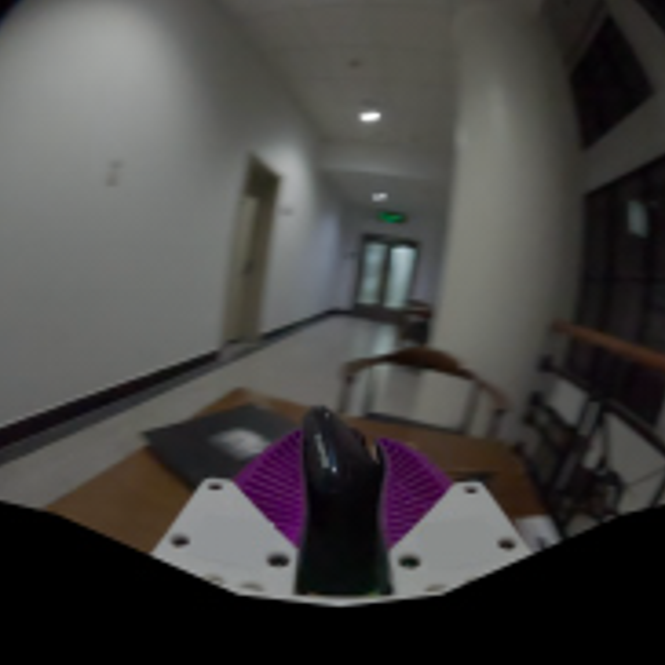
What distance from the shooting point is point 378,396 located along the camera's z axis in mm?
3055

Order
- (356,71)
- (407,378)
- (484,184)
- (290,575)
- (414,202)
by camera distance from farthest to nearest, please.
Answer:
(414,202) → (407,378) → (356,71) → (484,184) → (290,575)

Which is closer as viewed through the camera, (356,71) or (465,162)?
(465,162)

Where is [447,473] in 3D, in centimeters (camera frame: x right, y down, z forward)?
(21.7, 27.2, 54.2)

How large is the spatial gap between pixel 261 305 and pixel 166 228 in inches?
74.57

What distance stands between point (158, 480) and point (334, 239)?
6183 millimetres

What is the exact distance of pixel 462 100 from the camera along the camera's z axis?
4.817 ft

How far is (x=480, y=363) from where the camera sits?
152.3 centimetres

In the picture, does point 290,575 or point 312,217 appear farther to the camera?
point 312,217

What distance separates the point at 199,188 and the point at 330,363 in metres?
2.374

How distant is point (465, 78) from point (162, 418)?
2917 mm

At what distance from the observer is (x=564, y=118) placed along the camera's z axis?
115.0cm

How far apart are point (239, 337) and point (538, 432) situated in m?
3.421

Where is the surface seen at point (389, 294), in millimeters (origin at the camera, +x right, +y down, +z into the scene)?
(1201, -811, 6694)

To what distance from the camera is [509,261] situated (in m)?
1.364

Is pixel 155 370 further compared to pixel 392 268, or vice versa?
pixel 392 268

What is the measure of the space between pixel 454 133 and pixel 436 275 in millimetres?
3545

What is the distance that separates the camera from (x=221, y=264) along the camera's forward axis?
276.3 cm

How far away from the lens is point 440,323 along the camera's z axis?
181.8 cm

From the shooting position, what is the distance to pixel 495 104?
4.077 ft

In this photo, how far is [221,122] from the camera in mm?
2058

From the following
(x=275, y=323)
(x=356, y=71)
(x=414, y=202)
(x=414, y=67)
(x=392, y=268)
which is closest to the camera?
(x=414, y=67)

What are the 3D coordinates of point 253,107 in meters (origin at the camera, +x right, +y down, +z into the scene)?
(-0.755, -2.085, 2.380)
